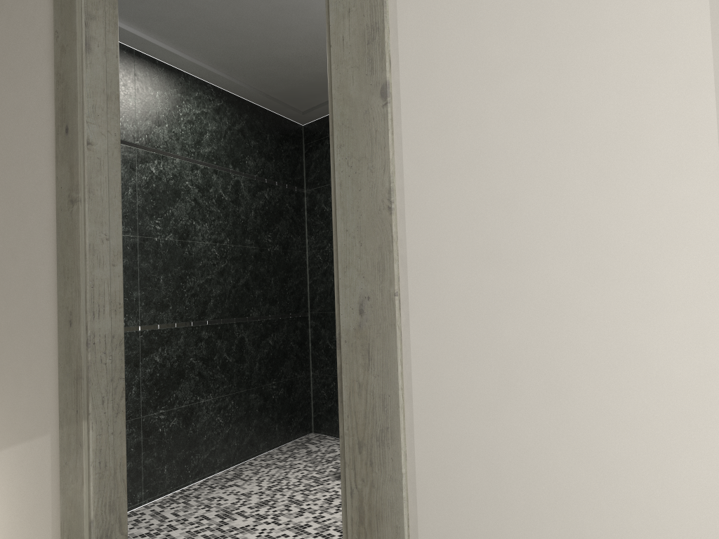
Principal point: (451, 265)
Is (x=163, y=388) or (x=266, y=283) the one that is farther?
(x=266, y=283)

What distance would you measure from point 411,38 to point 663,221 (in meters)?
0.78

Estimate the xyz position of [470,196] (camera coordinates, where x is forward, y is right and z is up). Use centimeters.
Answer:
(151, 5, 17)

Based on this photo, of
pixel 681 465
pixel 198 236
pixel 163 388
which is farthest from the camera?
pixel 198 236

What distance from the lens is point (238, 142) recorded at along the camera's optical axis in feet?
15.5

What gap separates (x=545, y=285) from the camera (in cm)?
144

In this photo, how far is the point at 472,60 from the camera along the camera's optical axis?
1518 millimetres

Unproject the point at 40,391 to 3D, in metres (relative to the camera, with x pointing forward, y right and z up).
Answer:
(2.32, -1.56, -0.48)

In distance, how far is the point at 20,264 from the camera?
2.41 metres

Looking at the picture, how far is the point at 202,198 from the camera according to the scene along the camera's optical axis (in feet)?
14.2

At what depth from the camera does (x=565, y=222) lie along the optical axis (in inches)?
56.4

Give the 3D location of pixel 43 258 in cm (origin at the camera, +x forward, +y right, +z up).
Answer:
(233, -155, 2)

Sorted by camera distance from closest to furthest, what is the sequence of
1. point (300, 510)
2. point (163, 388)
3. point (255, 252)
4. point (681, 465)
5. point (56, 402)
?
point (681, 465) → point (56, 402) → point (300, 510) → point (163, 388) → point (255, 252)

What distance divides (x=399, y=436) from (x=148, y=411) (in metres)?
2.86

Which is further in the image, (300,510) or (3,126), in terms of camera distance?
(300,510)

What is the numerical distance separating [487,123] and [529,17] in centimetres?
27

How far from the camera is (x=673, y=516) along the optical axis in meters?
1.34

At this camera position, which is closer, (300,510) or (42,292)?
(42,292)

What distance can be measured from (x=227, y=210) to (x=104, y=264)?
7.89ft

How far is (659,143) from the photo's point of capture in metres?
1.37

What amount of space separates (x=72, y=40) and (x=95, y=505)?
1.68 metres

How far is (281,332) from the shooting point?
514 centimetres

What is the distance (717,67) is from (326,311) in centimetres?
446
